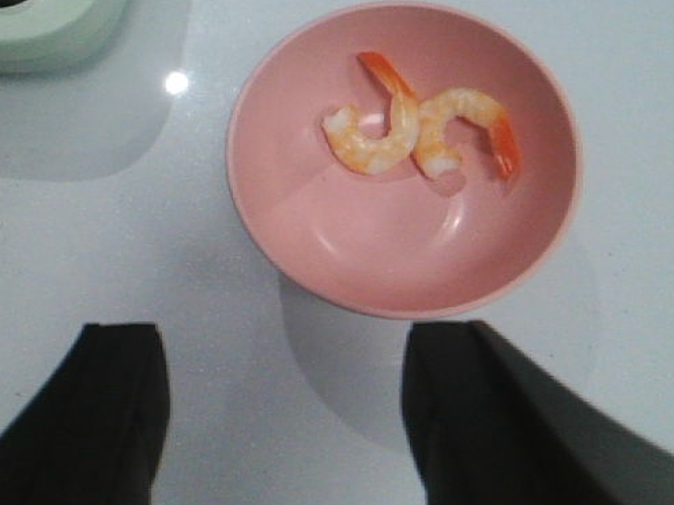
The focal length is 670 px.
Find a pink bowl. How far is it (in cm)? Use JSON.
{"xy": [402, 245], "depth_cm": 29.3}
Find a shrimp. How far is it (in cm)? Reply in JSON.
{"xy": [365, 154], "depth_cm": 30.0}
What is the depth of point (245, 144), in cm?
26.8
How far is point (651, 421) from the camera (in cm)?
27.4
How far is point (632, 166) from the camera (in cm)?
31.3
